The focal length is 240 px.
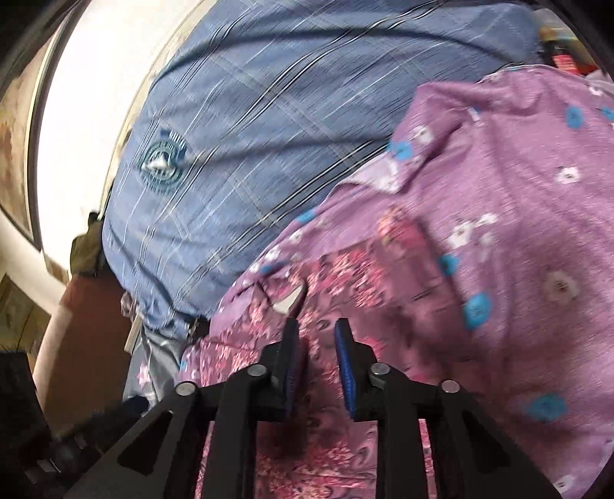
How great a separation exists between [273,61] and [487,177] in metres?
0.29

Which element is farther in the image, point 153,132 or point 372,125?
point 153,132

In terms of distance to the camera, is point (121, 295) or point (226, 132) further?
point (121, 295)

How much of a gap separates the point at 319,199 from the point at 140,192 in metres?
0.40

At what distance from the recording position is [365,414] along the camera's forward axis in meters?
0.06

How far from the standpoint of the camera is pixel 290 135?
28.3 centimetres

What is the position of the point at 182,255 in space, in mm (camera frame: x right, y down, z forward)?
(-274, -11, 450)

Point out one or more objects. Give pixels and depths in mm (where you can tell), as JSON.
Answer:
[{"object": "garment", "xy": [345, 276], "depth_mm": 225}, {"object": "neck label", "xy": [290, 303], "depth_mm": 279}, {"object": "purple cloth", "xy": [518, 200]}]

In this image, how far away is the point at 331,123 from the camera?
26.1cm

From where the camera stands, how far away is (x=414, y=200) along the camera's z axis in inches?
7.66

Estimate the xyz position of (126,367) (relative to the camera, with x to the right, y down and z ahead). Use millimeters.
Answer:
(-660, 381, 581)

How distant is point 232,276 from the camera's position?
0.43m

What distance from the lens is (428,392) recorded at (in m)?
0.06

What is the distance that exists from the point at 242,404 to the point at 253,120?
1.102 ft

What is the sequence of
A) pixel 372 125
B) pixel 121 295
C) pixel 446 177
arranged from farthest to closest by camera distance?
1. pixel 121 295
2. pixel 372 125
3. pixel 446 177

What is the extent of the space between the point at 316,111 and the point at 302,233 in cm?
16.3

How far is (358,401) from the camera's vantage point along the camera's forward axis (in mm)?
65

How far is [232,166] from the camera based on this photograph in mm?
331
